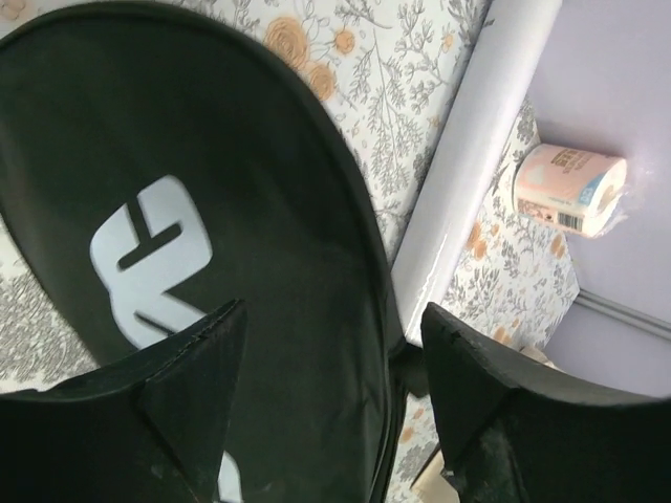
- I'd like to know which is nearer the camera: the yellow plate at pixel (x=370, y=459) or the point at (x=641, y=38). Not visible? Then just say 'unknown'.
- unknown
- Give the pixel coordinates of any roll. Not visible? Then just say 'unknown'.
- (x=571, y=189)
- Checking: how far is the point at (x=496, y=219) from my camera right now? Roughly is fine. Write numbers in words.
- fifty-eight centimetres
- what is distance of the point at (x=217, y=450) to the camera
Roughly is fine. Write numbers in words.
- twelve centimetres
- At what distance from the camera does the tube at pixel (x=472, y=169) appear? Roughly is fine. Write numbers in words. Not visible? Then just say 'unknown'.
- forty-one centimetres
